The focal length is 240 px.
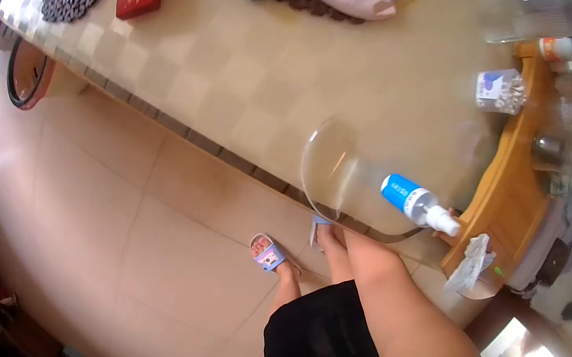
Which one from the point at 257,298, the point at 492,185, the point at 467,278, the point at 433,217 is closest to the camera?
the point at 433,217

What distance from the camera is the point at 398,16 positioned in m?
0.25

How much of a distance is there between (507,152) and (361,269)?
317mm

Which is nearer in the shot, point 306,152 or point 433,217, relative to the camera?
point 433,217

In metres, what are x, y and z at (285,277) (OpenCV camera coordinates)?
(-0.003, 0.333, 0.762)

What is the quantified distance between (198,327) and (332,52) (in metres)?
1.22

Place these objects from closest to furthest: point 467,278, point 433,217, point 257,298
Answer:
1. point 433,217
2. point 467,278
3. point 257,298

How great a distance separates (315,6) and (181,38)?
6.44 inches

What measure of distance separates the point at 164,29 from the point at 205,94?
0.340 feet

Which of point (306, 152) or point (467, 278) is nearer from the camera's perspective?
point (306, 152)

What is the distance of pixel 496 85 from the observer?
0.24 m

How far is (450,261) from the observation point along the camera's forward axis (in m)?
0.29

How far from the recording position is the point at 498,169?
269mm

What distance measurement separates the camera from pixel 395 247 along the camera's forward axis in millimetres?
345

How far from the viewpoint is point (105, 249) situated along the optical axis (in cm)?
80.3

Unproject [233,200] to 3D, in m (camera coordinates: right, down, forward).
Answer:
(-0.165, 0.071, 0.756)

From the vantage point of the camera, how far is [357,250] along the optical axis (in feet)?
1.28

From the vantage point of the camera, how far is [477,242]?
0.28 metres

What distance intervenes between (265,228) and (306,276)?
0.27 meters

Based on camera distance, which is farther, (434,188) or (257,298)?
(257,298)

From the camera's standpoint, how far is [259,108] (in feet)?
0.87

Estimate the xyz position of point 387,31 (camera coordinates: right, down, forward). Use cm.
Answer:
(13.6, -19.2, 25.5)

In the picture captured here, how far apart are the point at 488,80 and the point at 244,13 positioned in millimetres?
377
